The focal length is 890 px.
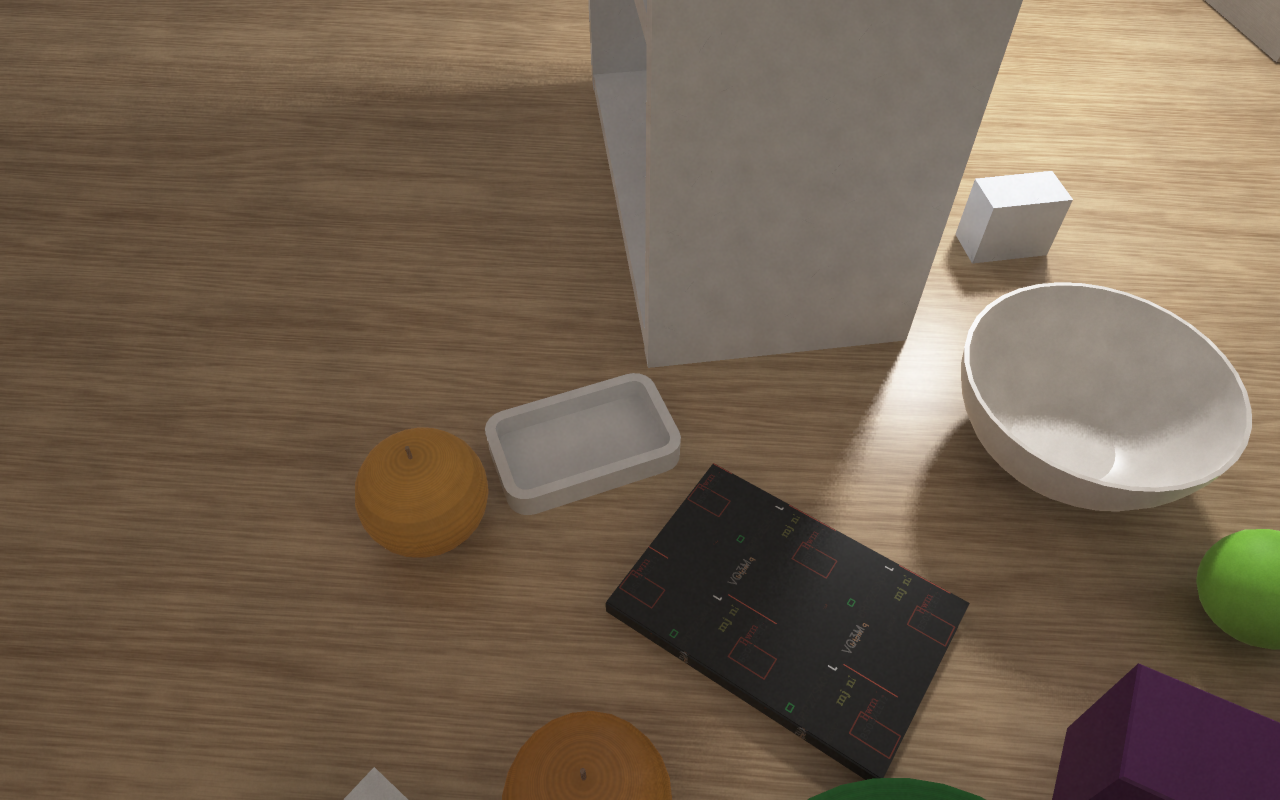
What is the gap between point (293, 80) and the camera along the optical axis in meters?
0.913

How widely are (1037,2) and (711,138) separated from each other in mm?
712

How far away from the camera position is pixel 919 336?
0.689 meters

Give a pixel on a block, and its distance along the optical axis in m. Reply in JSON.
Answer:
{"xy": [1012, 216], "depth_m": 0.706}

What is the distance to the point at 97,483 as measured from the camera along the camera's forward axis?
0.603m

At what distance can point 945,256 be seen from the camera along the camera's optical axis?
0.746m

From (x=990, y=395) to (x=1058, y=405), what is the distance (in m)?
0.054

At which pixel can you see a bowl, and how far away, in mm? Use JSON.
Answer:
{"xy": [1101, 397], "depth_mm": 638}

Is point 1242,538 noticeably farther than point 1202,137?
No

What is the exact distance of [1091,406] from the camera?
63.8 centimetres

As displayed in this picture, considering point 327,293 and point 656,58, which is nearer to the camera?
point 656,58

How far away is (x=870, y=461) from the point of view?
2.018 feet

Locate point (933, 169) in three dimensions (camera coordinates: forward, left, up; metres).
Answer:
(0.559, -0.184, 0.145)

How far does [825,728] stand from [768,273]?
0.293 metres

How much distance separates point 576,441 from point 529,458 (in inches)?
1.37

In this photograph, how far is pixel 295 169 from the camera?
2.691 feet

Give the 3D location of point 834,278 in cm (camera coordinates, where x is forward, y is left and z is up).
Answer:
(62.3, -13.6, 8.5)

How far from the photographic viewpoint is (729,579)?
54.5 centimetres

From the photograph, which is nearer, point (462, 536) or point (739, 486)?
point (462, 536)
